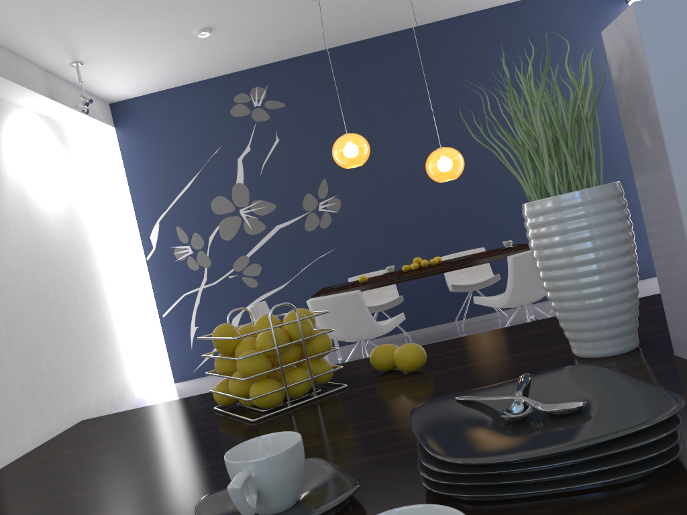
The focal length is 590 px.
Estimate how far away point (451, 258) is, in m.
5.449
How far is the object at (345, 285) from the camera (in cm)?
555.5
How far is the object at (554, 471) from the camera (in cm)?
58.5
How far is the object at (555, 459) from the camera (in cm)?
58.5
